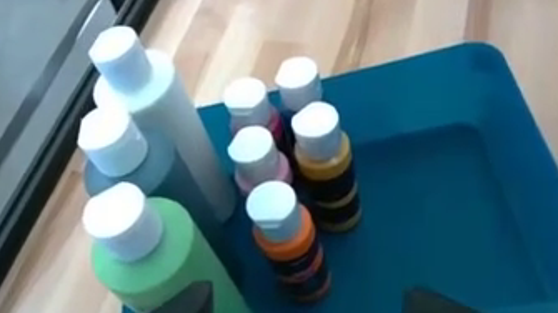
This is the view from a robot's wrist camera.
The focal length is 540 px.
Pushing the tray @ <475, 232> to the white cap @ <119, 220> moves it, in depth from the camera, closer
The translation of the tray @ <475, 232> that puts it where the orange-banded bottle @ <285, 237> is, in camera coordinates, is 0.128 meters to the left, 0.000 meters down and 0.066 meters back.
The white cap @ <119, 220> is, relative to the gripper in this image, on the left.
